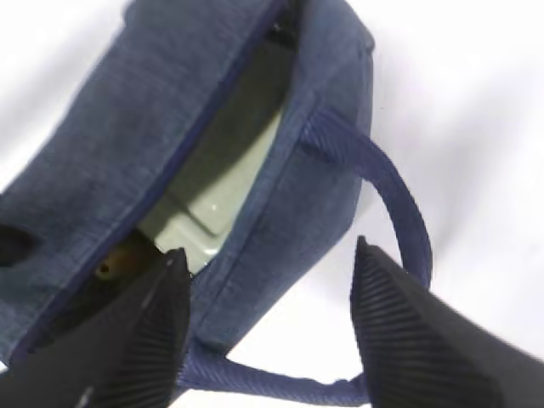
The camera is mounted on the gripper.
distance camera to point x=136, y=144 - 17.1cm
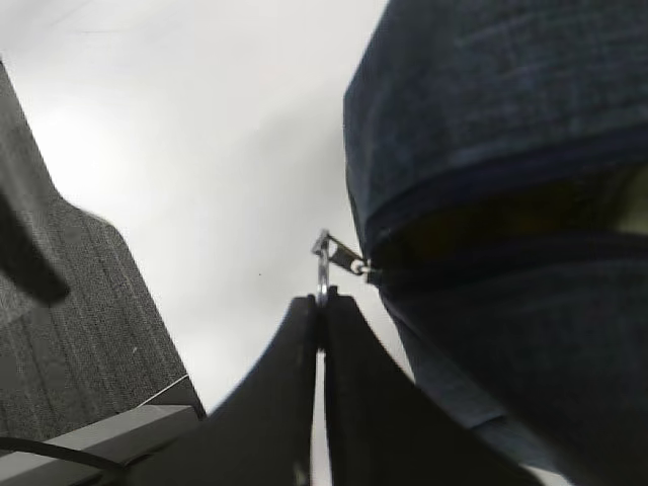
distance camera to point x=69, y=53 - 39.7cm
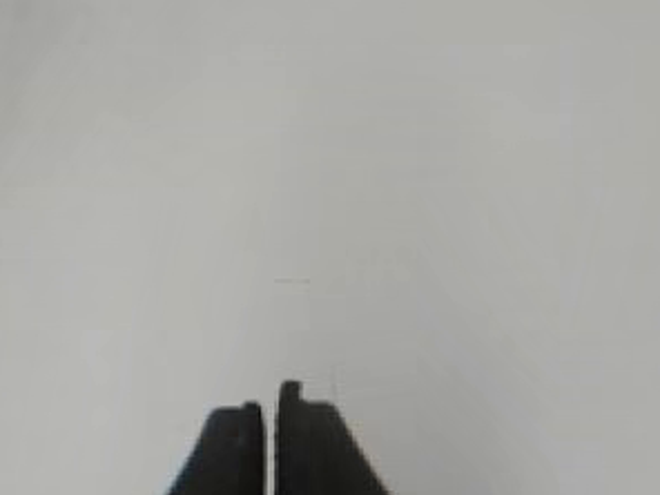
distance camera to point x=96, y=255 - 39.5cm
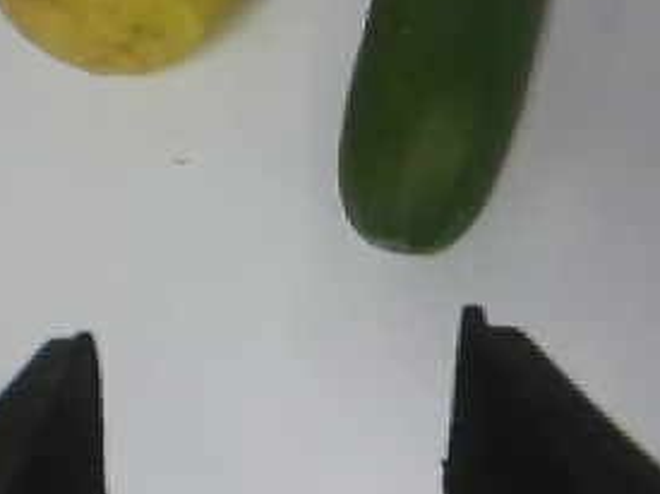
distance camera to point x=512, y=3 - 28.4cm
